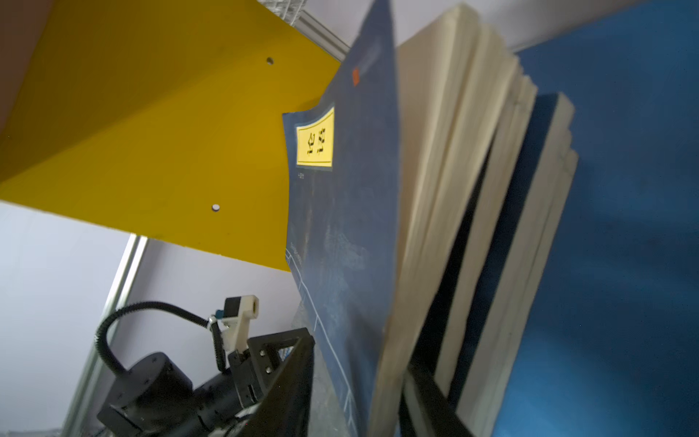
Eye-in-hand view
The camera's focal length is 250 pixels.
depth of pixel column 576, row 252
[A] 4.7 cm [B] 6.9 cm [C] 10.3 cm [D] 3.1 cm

C

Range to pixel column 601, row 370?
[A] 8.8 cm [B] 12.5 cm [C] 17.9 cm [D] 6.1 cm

A

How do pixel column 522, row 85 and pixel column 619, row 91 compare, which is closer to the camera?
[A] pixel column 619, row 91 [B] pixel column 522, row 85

B

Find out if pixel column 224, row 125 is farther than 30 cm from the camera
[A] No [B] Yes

A

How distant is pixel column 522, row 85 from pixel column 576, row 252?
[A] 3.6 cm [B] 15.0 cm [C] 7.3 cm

C

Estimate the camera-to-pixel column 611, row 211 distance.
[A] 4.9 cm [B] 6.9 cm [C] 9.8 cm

C

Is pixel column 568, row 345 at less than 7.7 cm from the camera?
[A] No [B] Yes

A

